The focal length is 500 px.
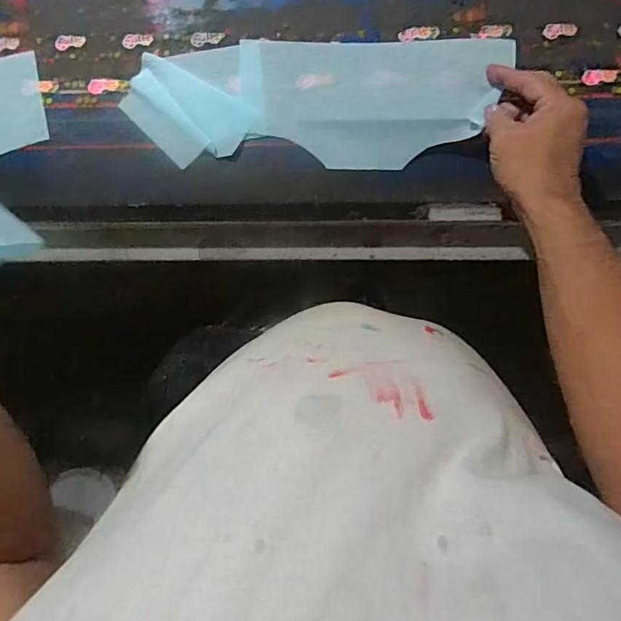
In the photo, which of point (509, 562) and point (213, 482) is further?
point (213, 482)

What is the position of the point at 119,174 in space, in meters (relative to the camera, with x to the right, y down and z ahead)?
(-0.212, -0.151, 0.521)

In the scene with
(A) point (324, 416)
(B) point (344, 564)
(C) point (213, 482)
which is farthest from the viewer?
(A) point (324, 416)

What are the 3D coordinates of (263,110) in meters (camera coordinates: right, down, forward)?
(-0.052, -0.219, 0.513)

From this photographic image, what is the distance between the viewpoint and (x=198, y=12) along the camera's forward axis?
504 mm

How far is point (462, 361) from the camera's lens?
0.40 m

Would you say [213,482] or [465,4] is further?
[465,4]

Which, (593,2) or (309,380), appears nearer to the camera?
(309,380)

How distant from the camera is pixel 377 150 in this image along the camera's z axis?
0.52 metres

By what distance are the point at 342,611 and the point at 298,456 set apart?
0.08 meters

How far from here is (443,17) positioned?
51.1cm

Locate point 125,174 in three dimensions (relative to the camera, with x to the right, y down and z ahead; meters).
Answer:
(-0.204, -0.151, 0.520)

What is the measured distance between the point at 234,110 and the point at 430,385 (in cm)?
34.7

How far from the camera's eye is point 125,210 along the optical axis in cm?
52.8

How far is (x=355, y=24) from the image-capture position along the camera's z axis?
1.674ft

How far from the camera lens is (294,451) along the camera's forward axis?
0.972ft

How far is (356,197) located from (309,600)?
1.311ft

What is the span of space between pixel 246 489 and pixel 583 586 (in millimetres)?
155

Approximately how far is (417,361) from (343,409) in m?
0.08

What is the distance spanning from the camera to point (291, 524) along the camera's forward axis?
0.847ft

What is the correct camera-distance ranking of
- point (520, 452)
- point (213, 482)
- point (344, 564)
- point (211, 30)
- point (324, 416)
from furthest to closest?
point (211, 30) > point (520, 452) > point (324, 416) > point (213, 482) > point (344, 564)

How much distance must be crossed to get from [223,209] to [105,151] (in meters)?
0.14

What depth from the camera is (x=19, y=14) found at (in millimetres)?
499
